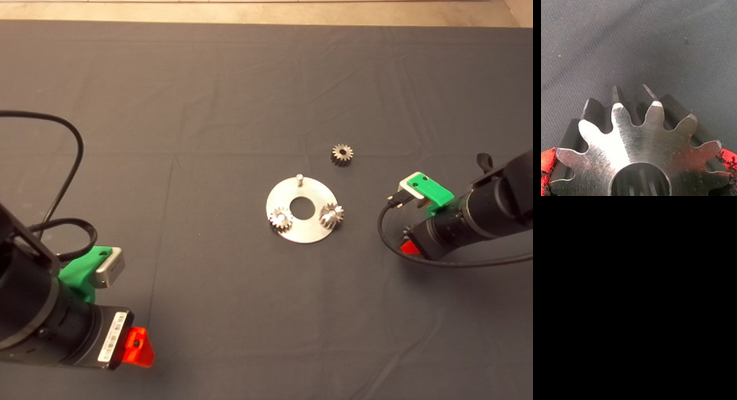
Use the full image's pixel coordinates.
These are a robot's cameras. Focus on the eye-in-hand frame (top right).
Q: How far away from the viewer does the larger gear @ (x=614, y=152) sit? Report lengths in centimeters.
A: Close to 7.5 cm.
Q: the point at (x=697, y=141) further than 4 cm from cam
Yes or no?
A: yes
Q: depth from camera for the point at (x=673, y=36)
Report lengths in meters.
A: About 0.135 m.
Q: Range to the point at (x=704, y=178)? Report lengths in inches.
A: 3.1 in or so.
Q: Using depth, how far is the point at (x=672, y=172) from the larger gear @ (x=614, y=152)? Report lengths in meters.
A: approx 0.016 m
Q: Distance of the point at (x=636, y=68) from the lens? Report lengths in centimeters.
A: 13.7 cm from the camera.
